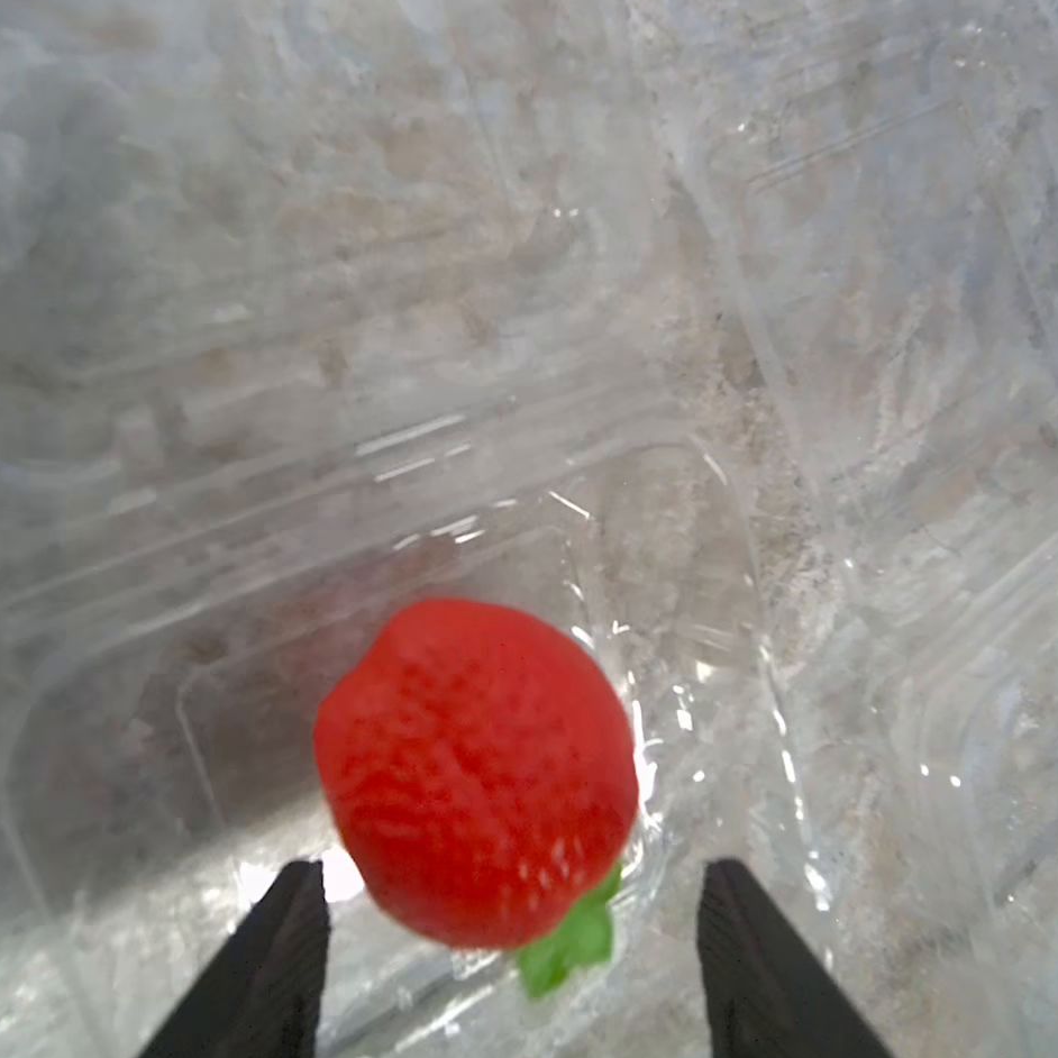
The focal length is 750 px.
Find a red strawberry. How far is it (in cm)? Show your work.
Position in the image: (477, 769)
Edges: (351, 672), (606, 878)
Size in the image = sqrt((606 - 351)^2 + (878 - 672)^2) = 328 px
True size ≈ 4.1 cm
Distance = focal length * true size / size in the image = 750 * 4.1 / 328 = 9.4 cm
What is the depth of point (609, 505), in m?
0.137
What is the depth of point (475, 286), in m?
0.124
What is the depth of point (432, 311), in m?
0.122
